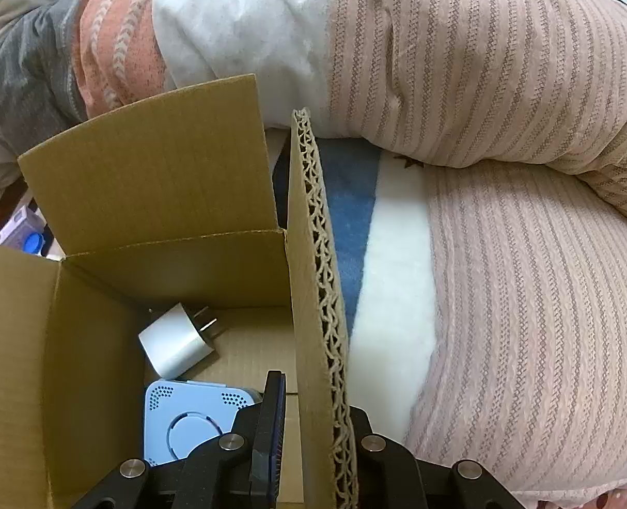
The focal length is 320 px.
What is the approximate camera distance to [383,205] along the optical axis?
11.24 inches

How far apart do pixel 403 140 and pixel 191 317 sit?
21.2 cm

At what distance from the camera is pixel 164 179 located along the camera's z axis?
4.92 inches

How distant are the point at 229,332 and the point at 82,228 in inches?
5.22

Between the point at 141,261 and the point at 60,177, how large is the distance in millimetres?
69

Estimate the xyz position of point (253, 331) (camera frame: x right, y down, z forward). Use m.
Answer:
(-0.044, 0.057, 0.229)

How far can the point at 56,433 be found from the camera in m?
0.114

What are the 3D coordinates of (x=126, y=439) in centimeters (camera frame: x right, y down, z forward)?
(-13.6, 12.8, 17.2)

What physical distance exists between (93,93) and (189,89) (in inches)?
10.36

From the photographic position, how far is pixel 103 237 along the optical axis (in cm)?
14.3

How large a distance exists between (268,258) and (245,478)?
117 mm

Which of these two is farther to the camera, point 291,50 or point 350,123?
point 350,123

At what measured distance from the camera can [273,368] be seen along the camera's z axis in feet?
0.714

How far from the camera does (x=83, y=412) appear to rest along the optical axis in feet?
0.463

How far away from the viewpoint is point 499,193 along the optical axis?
0.744 feet

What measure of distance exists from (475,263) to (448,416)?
108 mm

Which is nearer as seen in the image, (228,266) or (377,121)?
(228,266)

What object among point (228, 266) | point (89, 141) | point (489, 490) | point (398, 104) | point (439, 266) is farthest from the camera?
point (439, 266)

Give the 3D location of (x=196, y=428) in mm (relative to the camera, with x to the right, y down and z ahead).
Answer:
(-75, 109, 171)

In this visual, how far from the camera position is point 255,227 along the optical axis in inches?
5.75

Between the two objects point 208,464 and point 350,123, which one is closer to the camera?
point 208,464

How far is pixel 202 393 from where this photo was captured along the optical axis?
18.2 cm

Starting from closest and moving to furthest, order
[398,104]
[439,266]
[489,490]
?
[489,490] → [398,104] → [439,266]
